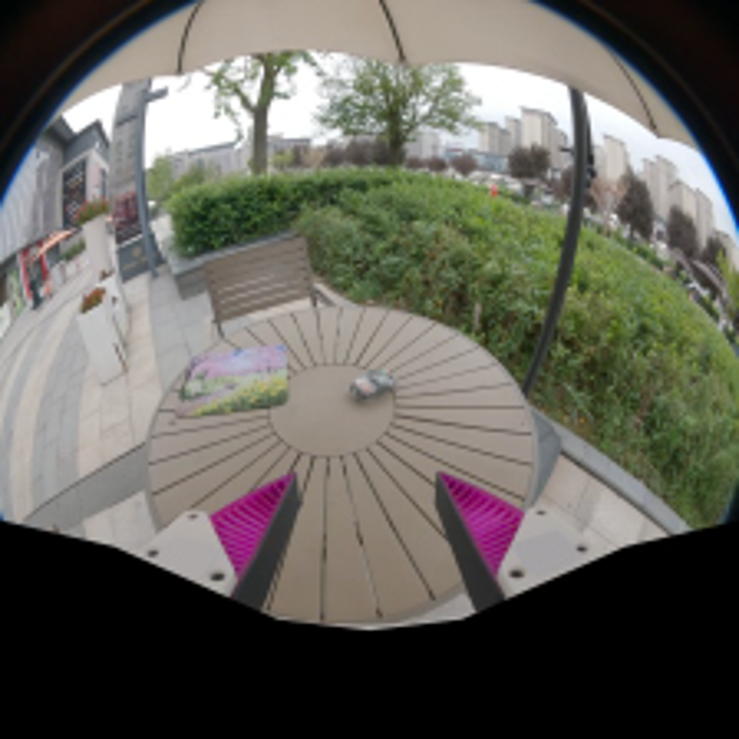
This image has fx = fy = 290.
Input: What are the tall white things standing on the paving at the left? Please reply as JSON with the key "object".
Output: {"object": "planters"}
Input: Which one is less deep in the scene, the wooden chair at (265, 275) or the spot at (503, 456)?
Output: The spot at (503, 456)
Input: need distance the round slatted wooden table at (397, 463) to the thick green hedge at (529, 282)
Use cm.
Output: 159.2 centimetres
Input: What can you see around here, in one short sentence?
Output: A round slatted table with a colourful picture on it, a slatted chair, white planters, hedges, trees and tall buildings.
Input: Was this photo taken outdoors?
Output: Yes, it's outdoors.
